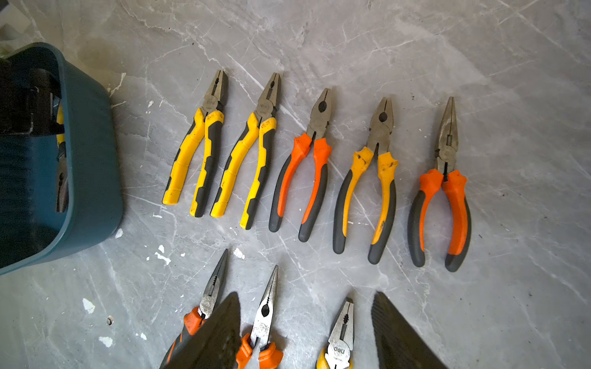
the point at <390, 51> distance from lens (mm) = 254
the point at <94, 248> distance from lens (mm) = 272
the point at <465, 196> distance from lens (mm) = 205
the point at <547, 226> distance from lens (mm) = 203
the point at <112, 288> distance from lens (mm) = 260
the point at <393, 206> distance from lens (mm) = 209
